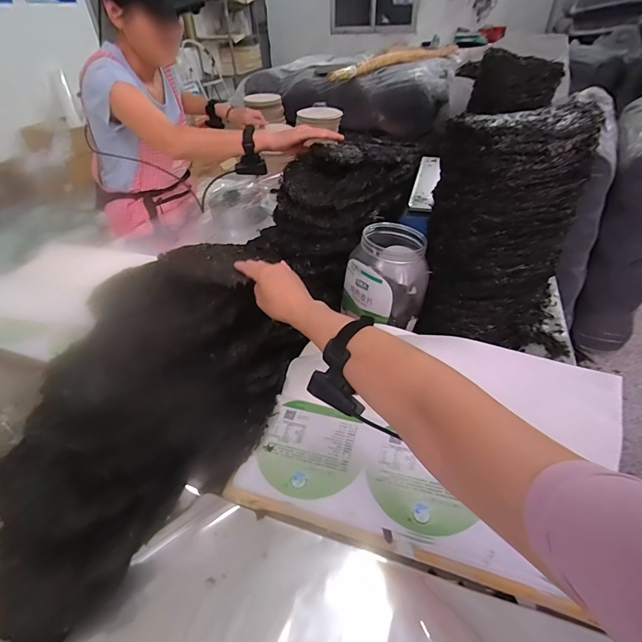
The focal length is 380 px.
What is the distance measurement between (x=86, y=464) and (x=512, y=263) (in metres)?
0.651

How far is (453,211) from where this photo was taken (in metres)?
0.558

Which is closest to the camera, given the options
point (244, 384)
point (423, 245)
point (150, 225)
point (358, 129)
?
point (244, 384)

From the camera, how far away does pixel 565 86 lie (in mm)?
1200

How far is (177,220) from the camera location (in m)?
1.228

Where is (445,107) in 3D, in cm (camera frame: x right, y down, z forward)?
(45.0, -77.1, 135.4)

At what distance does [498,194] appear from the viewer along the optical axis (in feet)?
1.681

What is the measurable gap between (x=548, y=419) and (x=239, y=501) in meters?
0.472

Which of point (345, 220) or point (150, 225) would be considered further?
point (150, 225)

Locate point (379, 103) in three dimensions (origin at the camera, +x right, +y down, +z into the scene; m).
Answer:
(0.227, -0.841, 1.451)

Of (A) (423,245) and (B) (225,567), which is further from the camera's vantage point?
(A) (423,245)

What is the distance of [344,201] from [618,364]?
5.240 feet

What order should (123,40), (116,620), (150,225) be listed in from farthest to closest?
1. (150,225)
2. (123,40)
3. (116,620)

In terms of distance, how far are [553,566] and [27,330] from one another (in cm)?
89.5

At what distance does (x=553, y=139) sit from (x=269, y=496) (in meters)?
0.584

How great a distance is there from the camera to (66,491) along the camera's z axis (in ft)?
1.484

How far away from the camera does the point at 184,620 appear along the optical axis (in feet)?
1.321

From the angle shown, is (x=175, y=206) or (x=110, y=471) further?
(x=175, y=206)

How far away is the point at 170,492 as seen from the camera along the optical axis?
47.7 cm

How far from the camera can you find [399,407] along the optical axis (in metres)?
0.346

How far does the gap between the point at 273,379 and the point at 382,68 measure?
142.0cm

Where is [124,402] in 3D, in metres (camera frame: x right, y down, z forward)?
(-0.273, 0.113, 0.524)

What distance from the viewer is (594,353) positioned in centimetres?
158.6
